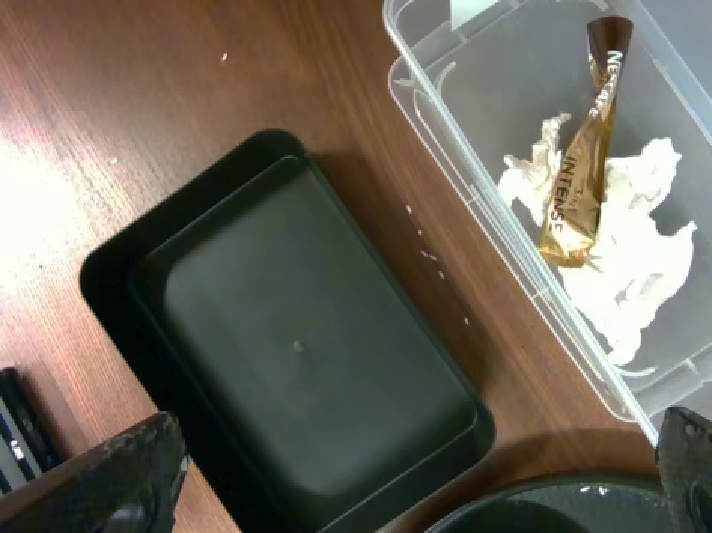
I need to know whether the brown stick packet is less than 0.12 m from the hand's fingertips. (yes/no)
No

How far across, left or right, is the white tissue at <632, 274> from the jaws in m? Leave out the unit. Positive means left.
-0.145

The gripper needs to line up with the shallow black tray at <271, 336>; what side-to-side move does that take in m? Leave out the unit. Count left as positive.
+0.117

